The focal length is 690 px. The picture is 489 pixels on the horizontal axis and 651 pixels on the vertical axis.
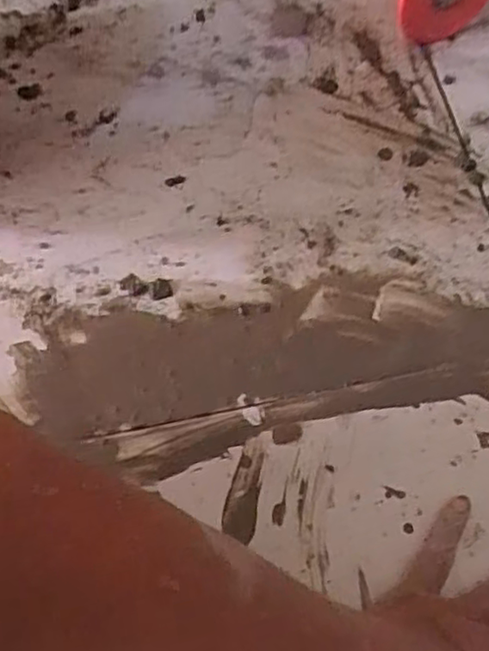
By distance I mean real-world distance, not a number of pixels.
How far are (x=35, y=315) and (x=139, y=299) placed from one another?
7.0 centimetres

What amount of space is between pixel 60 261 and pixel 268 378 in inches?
6.46

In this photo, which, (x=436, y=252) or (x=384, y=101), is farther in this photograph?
(x=384, y=101)

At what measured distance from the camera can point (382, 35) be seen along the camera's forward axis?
1.883ft

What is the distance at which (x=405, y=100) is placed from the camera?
21.50 inches

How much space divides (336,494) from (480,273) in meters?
0.189

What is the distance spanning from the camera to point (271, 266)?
0.479m

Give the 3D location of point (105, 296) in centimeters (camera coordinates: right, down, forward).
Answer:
(-9.4, -1.9, 46.4)

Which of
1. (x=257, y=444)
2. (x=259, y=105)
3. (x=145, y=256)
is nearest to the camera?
(x=257, y=444)

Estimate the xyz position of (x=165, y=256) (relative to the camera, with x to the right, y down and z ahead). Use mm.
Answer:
(-54, -46, 477)

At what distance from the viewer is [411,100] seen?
54.6cm

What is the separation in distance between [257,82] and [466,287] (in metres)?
0.218

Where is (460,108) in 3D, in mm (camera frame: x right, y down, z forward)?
(161, -160, 544)

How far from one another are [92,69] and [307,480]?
0.350 meters

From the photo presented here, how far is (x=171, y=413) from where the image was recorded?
1.416 feet

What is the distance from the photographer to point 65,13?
0.563m

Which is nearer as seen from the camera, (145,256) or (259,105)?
(145,256)

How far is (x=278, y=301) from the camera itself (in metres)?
0.467

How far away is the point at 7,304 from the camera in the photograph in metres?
0.458

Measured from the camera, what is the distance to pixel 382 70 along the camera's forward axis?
0.558 m

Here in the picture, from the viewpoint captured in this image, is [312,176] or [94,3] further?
[94,3]

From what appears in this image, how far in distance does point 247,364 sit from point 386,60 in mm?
276

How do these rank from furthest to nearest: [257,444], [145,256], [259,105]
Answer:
[259,105], [145,256], [257,444]
